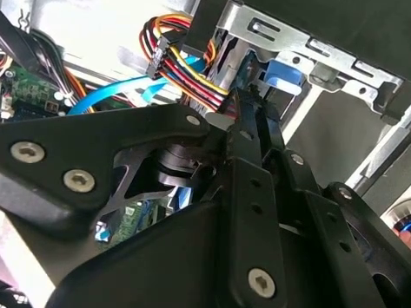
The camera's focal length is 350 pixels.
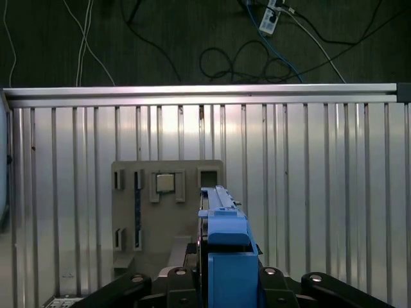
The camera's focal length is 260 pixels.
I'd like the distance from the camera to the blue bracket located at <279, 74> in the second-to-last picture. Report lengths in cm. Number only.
14.6
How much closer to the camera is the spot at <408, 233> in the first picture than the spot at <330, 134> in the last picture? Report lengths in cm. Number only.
8.4
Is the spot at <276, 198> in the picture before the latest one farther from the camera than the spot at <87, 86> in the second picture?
no
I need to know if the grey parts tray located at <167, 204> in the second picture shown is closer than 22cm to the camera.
no
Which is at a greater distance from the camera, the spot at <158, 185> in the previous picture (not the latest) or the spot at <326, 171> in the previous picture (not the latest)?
spot at <326, 171> in the previous picture (not the latest)
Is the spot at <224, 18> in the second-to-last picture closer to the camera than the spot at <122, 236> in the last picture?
yes
